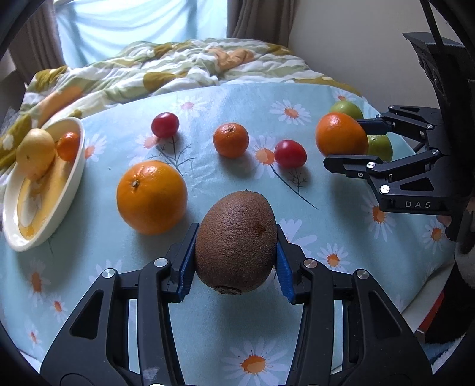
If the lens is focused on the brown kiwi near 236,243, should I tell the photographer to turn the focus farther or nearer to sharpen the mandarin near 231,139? farther
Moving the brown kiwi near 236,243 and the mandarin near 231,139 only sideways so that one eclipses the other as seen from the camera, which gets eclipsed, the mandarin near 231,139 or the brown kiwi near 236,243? the mandarin
